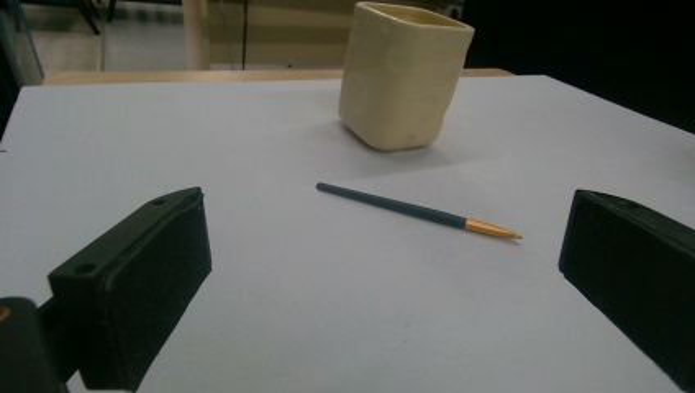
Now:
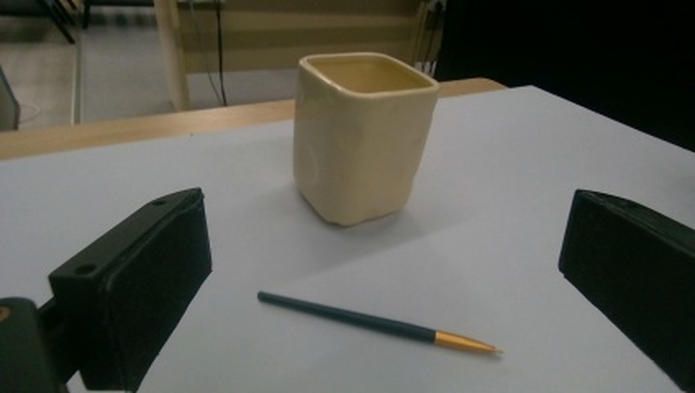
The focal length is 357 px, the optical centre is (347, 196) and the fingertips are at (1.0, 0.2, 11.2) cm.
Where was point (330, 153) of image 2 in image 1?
[380, 78]
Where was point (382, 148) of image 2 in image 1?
[424, 75]
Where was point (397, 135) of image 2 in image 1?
[437, 65]
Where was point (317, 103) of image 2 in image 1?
[370, 37]
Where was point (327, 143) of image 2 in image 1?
[378, 69]
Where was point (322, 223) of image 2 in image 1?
[364, 148]
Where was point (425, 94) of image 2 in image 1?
[462, 32]
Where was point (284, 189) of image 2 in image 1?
[329, 124]
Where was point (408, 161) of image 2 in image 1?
[444, 94]
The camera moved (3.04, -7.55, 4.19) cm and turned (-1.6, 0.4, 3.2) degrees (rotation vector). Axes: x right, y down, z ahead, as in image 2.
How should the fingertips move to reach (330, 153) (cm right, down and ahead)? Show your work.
Same point in image 1: (380, 78)
Lens distortion: small
With the camera's turn undone = (380, 78) rotated by (1.6, -0.4, -3.2) degrees = (371, 65)
Shift in y = 65 − 153 = -88 px
Pixels from centre = 65 − 196 = -131 px
Depth = (focal length × move down − pixels from centre × move ahead) ÷ shift = (357 × (-7.55) − (-131) × 4.19) ÷ (-88) = (-2695.35 − (-548.89)) ÷ (-88) = -2146.46 ÷ (-88) = 24.4 cm
Right of the camera = (x − centre x) × depth ÷ focal length = (330 − 347) × 24.4 ÷ 357 = -1.2 cm
Down from the camera = (y − centre y) × depth ÷ focal length = (153 − 196) × 24.4 ÷ 357 = -2.9 cm
Offset = (right, down, depth) − fingertips = (-1.2, -2.9, 24.4) − (1.0, 0.2, 11.2) = (-2.2, -3.1, 13.2) cm
Between the fingers? no
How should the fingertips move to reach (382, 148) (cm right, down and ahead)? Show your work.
Same point in image 1: (424, 75)
Lens distortion: small
With the camera's turn undone = (424, 75) rotated by (1.6, -0.4, -3.2) degrees = (415, 60)
Shift in y = 60 − 148 = -88 px
Pixels from centre = 60 − 196 = -136 px
Depth = (focal length × move down − pixels from centre × move ahead) ÷ shift = (357 × (-7.55) − (-136) × 4.19) ÷ (-88) = (-2695.35 − (-569.84)) ÷ (-88) = -2125.51 ÷ (-88) = 24.2 cm
Right of the camera = (x − centre x) × depth ÷ focal length = (382 − 347) × 24.2 ÷ 357 = 2.4 cm
Down from the camera = (y − centre y) × depth ÷ focal length = (148 − 196) × 24.2 ÷ 357 = -3.3 cm
Offset = (right, down, depth) − fingertips = (2.4, -3.3, 24.2) − (1.0, 0.2, 11.2) = (1.4, -3.5, 13.0) cm
Between the fingers? no
